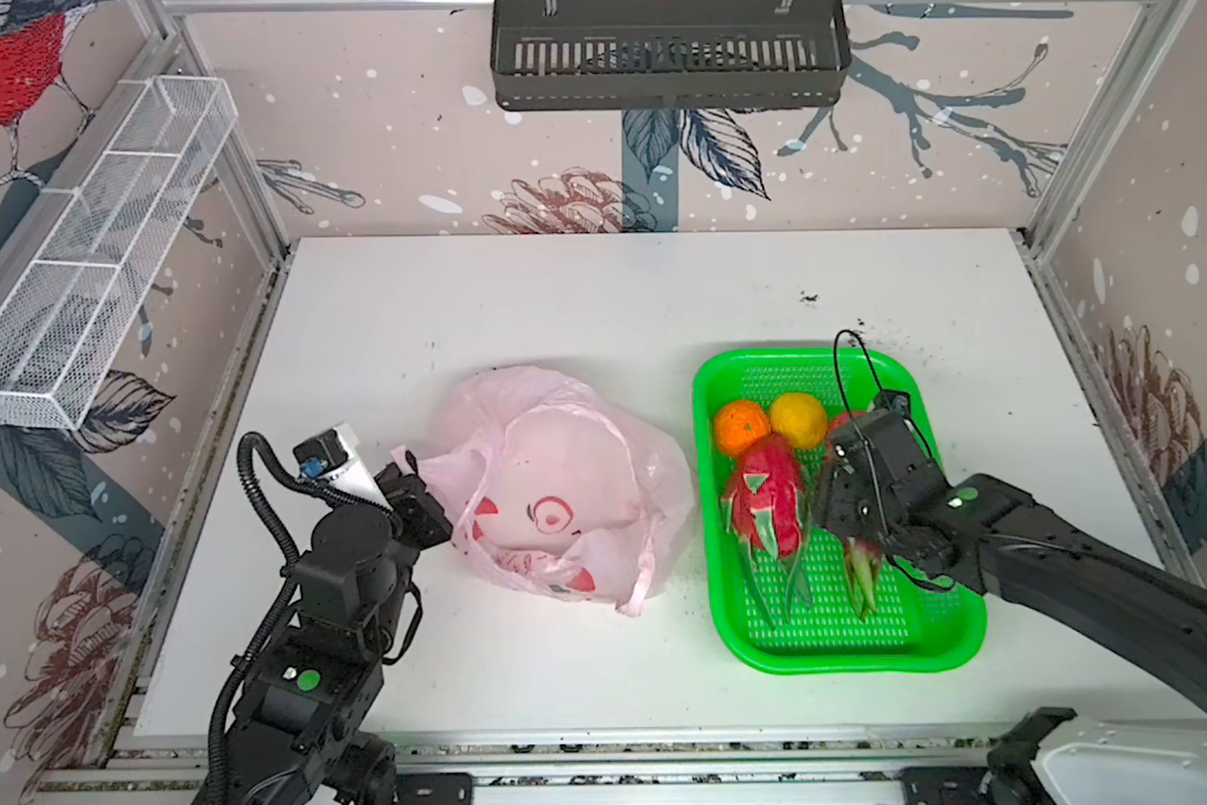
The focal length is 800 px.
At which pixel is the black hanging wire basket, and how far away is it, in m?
(784, 45), 0.974 m
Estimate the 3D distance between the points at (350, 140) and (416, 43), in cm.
21.8
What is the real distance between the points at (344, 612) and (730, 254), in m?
0.821
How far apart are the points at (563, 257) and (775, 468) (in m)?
0.535
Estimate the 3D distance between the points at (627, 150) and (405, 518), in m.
0.664
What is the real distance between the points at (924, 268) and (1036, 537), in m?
0.718
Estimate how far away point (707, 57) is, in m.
1.093
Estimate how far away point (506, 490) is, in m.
0.970
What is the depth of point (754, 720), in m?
0.804
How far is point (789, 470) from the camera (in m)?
0.896
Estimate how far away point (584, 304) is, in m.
1.170
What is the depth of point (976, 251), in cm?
123.9
